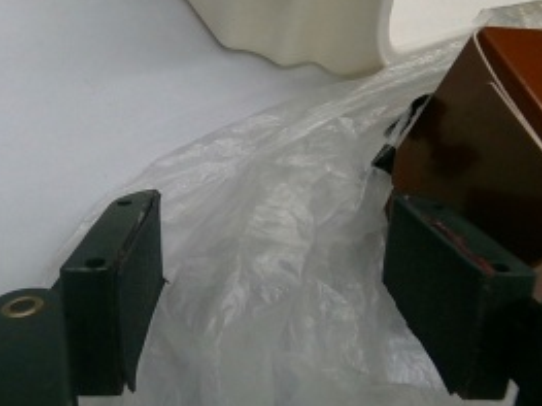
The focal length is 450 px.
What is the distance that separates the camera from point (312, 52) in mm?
158

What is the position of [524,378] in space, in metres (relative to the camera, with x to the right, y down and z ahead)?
(0.036, 0.025, 0.066)

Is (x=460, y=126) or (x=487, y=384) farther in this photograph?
(x=460, y=126)

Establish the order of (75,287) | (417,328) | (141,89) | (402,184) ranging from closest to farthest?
(75,287), (417,328), (402,184), (141,89)

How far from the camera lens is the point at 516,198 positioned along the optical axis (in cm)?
8.1

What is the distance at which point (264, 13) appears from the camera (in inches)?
5.68

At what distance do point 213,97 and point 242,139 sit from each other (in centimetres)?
2.4

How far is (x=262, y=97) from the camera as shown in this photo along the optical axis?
0.503ft

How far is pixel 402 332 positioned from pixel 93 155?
94 mm

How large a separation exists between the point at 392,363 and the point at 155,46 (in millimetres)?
126

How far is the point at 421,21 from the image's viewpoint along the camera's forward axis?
7.95 inches

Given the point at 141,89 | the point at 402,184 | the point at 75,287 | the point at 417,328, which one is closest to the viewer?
the point at 75,287

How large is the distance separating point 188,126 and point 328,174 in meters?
0.047

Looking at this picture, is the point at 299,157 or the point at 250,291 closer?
the point at 250,291

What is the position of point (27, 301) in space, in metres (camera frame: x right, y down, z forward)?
(-0.035, 0.014, 0.062)

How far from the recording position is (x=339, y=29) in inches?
5.62

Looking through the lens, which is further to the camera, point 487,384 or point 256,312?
point 256,312

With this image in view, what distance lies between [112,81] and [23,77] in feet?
0.090

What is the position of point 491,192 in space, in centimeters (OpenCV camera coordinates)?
(4.0, -0.2, 8.6)

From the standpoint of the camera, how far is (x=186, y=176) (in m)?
0.119

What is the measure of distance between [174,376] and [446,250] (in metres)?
0.055

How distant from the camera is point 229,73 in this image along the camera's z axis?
0.514 feet

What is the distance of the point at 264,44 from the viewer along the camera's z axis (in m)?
0.156
